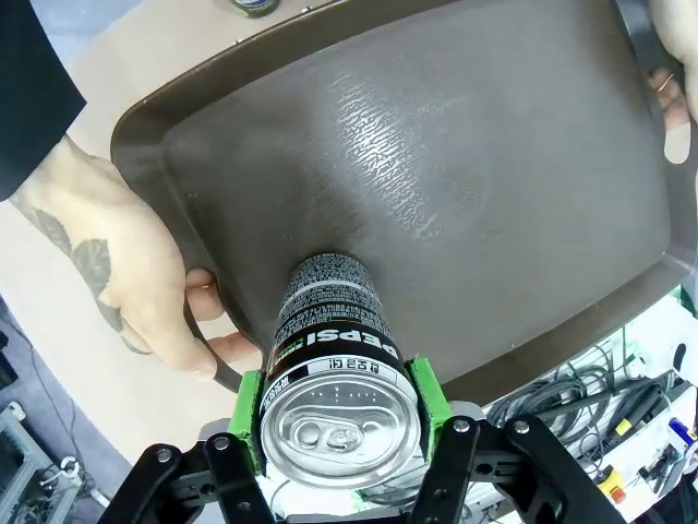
Which one is farther, camera-wise: the Pepsi can near [327, 316] or the surface at [147, 467]? Pepsi can near [327, 316]
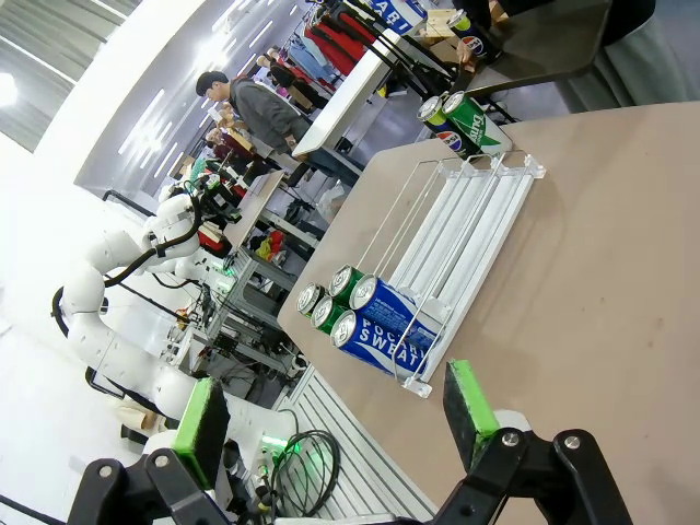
Which one is farther, camera-wise: the surface at [423, 201] or the surface at [97, 397]? surface at [97, 397]
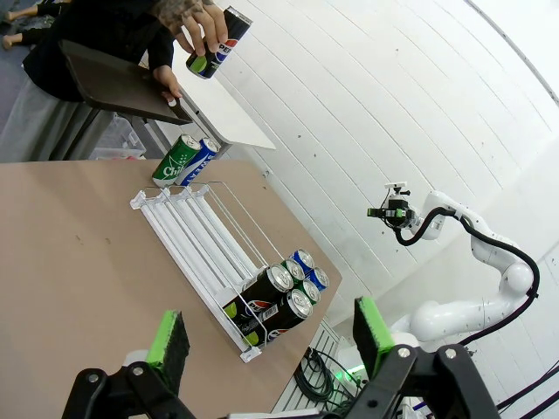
Which one is farther, camera-wise: the rack near [196, 249] or the surface at [222, 232]? surface at [222, 232]
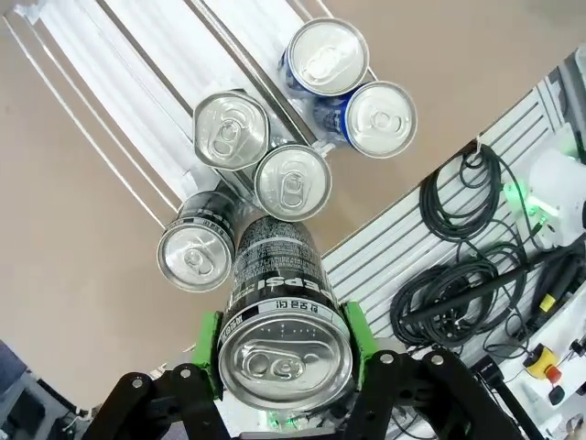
Which one is farther, camera-wise: the racked cans near [290, 181] or the surface at [29, 294]? surface at [29, 294]
